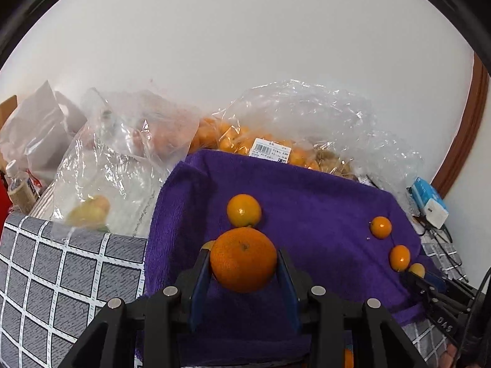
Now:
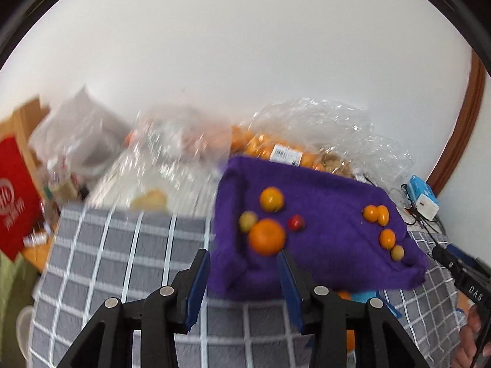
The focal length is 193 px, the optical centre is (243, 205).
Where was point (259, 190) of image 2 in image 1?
[228, 198]
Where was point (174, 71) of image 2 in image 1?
[142, 58]
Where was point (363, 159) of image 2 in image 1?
[365, 158]
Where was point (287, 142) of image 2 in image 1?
[271, 136]
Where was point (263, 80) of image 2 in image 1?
[243, 63]
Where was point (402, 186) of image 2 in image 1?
[407, 189]
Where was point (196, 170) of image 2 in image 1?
[149, 171]
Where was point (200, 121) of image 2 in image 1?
[160, 110]
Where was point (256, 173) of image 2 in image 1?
[227, 173]
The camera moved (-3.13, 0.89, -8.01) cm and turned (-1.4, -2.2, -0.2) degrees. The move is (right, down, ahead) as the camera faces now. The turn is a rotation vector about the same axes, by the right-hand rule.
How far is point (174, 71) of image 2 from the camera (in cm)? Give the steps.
In image 1: (142, 58)
Lens distortion: too large to triangulate
Depth ~ 33.0 cm
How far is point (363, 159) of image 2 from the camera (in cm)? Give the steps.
In image 1: (365, 158)
Lens distortion: too large to triangulate
Depth ~ 37.3 cm
